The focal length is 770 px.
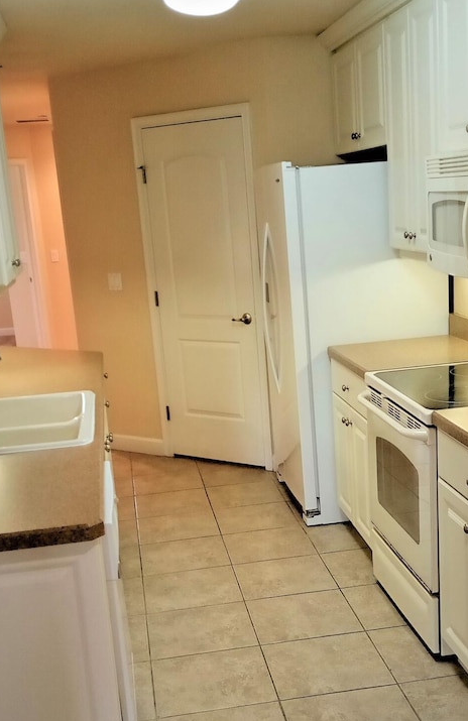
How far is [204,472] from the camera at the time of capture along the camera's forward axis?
4.52 m

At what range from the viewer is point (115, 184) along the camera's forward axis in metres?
4.67

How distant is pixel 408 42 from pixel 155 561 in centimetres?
242

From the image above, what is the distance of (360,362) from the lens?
3138 mm

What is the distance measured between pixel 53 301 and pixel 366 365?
189 inches

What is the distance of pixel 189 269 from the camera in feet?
14.8

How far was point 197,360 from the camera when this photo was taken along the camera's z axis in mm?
4640

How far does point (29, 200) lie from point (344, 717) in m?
5.75

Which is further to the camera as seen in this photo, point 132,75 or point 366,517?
point 132,75

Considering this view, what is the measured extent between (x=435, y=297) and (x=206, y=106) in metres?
1.69

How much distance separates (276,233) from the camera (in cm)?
358

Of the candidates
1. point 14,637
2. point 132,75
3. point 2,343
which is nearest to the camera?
point 14,637

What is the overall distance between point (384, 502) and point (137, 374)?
2.38 meters

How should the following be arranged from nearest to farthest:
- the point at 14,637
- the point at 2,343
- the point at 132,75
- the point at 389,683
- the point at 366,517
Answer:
the point at 14,637, the point at 389,683, the point at 366,517, the point at 132,75, the point at 2,343

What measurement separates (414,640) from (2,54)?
130 inches

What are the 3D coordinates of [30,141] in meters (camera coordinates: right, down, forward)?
(-1.83, -1.97, 6.99)

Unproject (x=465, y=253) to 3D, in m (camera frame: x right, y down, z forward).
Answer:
(0.78, -0.36, 2.55)

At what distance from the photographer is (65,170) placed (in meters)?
4.83

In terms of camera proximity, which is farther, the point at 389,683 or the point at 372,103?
the point at 372,103

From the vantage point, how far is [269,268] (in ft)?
12.4

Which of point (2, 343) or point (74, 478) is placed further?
point (2, 343)

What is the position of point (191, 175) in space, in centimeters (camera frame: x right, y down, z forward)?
(-24, -105, 437)

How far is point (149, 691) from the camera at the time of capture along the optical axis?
2531 millimetres
